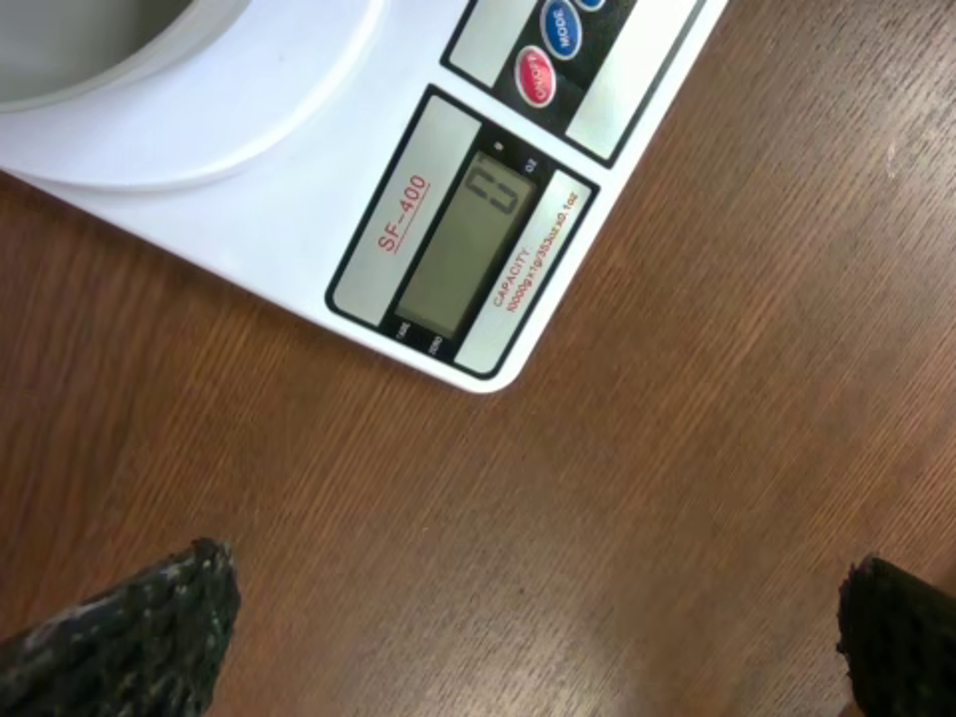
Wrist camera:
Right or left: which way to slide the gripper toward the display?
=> left
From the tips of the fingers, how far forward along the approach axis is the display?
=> 0.115 m
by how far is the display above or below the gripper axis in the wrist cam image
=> up: 0.029 m
